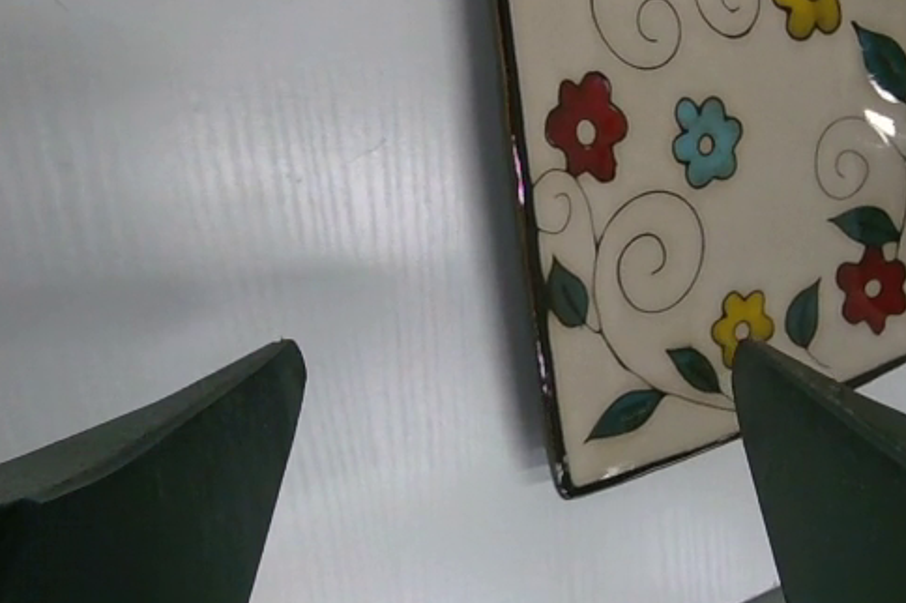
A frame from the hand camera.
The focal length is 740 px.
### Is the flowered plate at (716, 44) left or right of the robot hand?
right

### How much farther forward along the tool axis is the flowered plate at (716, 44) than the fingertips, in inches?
6.4

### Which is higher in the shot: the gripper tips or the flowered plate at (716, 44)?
the flowered plate at (716, 44)

